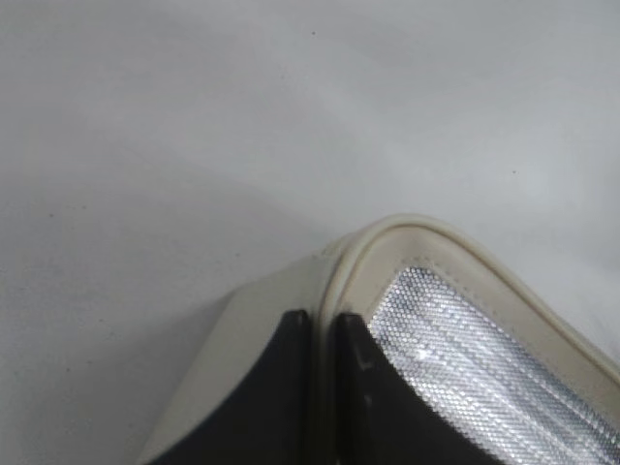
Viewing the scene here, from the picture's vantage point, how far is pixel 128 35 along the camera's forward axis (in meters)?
0.257

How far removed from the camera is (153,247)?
23.7 centimetres

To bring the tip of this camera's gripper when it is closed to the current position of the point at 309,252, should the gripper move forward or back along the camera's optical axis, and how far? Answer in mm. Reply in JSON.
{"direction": "forward", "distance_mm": 143}

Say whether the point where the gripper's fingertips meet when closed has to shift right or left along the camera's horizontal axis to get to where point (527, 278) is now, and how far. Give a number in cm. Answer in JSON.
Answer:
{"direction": "right", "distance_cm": 13.6}

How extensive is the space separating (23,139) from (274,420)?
217mm

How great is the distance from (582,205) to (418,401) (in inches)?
12.22

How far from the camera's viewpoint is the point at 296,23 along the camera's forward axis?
292 mm

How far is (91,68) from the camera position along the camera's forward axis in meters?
0.247

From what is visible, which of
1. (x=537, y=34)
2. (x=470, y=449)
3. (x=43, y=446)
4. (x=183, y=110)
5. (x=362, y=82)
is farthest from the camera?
(x=537, y=34)

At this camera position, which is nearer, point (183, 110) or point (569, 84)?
point (183, 110)

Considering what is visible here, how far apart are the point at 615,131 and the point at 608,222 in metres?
0.074

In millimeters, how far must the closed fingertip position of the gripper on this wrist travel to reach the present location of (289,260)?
139

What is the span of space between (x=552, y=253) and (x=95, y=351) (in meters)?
0.279

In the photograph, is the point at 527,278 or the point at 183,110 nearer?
the point at 183,110

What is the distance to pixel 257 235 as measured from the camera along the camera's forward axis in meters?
0.255

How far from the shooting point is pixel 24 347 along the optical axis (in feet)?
0.697

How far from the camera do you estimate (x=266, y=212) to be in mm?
260

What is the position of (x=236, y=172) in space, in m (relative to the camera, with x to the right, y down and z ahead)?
(-0.040, -0.024, 0.259)

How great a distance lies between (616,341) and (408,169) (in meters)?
0.182

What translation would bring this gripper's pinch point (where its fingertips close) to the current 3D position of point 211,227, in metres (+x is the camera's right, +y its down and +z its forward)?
(-0.054, -0.030, 0.129)

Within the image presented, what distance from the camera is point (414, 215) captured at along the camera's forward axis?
0.286 m

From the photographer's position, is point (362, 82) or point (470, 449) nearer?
point (470, 449)

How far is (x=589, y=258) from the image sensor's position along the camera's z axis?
327mm

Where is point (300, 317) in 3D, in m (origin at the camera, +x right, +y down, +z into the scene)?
(-0.002, 0.024, 0.112)

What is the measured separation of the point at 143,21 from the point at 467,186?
215 millimetres

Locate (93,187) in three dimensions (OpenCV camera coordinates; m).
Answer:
(-0.106, -0.014, 0.235)

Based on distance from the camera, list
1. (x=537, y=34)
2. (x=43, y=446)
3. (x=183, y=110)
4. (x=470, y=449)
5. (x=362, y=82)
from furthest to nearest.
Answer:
(x=537, y=34) → (x=362, y=82) → (x=183, y=110) → (x=43, y=446) → (x=470, y=449)
